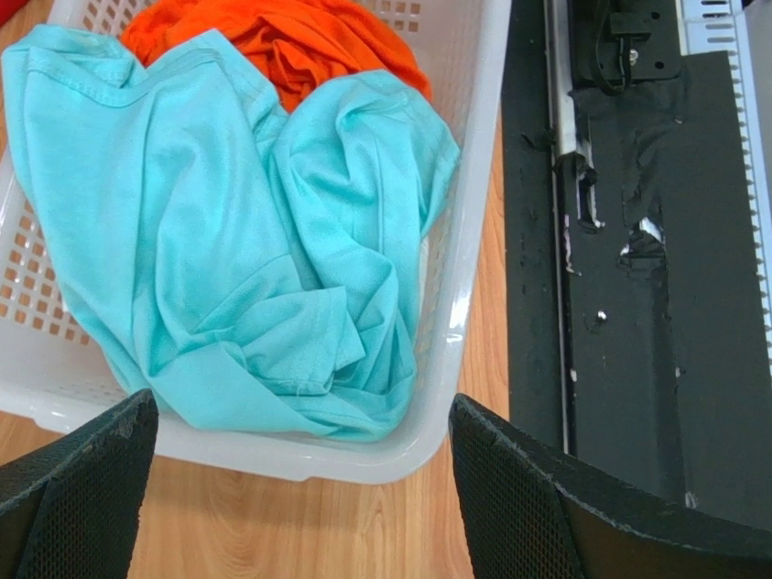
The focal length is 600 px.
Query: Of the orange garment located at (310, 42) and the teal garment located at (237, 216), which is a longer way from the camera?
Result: The orange garment is farther.
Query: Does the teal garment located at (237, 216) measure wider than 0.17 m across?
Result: Yes
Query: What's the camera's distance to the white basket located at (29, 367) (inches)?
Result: 12.6 in, roughly.
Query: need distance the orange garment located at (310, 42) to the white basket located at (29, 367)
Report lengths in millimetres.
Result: Roughly 256 mm.
